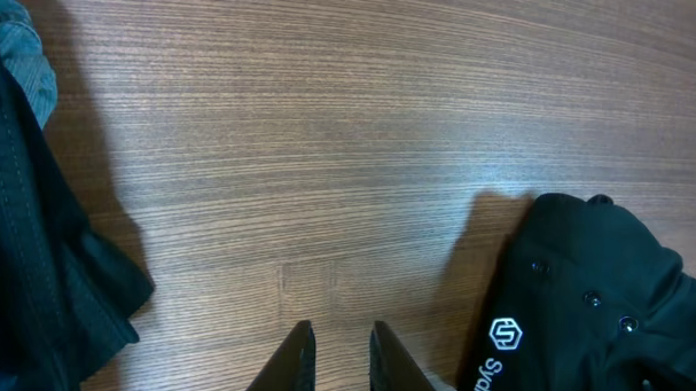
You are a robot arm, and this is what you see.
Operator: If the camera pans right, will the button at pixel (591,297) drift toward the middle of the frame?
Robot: yes
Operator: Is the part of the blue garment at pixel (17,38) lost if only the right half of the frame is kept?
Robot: yes
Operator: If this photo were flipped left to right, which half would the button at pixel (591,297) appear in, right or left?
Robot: left
